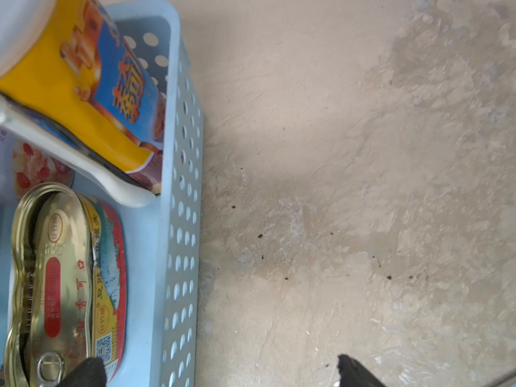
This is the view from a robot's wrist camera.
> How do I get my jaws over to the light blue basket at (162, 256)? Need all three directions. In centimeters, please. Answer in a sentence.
Using the gripper's own axes, the move from the fingertips to the light blue basket is 2.9 cm left, 1.8 cm up and 4.6 cm forward.
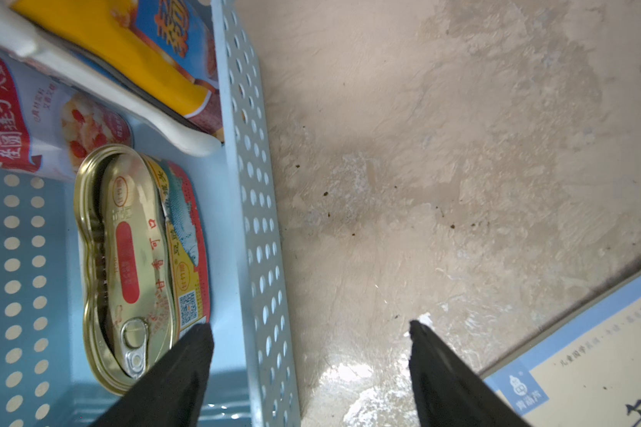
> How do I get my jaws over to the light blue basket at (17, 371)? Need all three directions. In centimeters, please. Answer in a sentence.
Using the gripper's own axes, the move from the fingertips to the light blue basket is 21.2 cm left, 10.3 cm down and 4.9 cm forward.
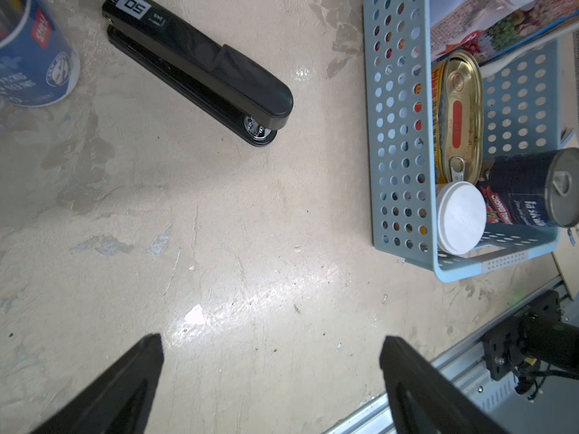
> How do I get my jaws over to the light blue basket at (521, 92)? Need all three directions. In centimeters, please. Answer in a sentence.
Using the gripper's own axes, the move from the fingertips to the light blue basket is 31.1 cm right, 7.4 cm up and 27.3 cm forward.
